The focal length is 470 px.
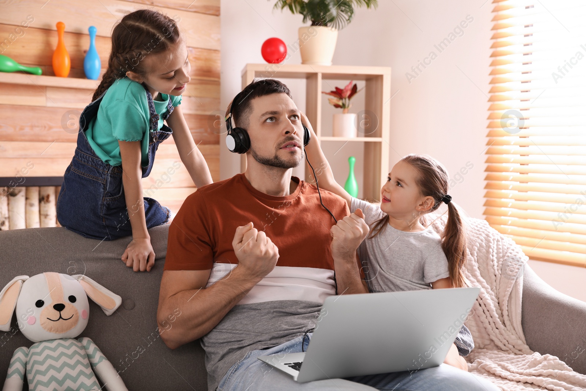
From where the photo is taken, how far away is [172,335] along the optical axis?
1200mm

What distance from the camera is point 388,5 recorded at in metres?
2.97

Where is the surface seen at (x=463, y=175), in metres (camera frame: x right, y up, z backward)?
(0.94, 0.11, -2.59)

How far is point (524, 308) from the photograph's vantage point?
1.57 meters

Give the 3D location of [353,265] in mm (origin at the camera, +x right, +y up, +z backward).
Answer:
(172, -200, -1330)

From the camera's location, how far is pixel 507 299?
1.57 metres

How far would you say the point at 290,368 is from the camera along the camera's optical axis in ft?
3.30

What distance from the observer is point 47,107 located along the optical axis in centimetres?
246

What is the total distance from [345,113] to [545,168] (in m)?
1.11

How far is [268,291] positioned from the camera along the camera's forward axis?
4.10ft

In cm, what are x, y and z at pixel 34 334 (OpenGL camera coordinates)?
(-63, -34, -113)

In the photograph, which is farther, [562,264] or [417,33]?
[417,33]

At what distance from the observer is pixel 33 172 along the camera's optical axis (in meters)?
2.46

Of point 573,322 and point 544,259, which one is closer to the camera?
point 573,322

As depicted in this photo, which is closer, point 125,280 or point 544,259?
point 125,280

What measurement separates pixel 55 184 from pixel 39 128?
30 centimetres

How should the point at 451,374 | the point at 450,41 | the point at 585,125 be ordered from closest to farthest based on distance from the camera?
1. the point at 451,374
2. the point at 585,125
3. the point at 450,41

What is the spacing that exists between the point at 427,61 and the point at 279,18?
0.99 metres

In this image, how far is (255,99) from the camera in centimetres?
141

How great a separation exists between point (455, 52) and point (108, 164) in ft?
6.74

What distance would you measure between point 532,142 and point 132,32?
195 centimetres

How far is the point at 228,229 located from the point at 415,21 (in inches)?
85.0

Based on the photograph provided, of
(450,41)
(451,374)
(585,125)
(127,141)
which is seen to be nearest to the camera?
(451,374)
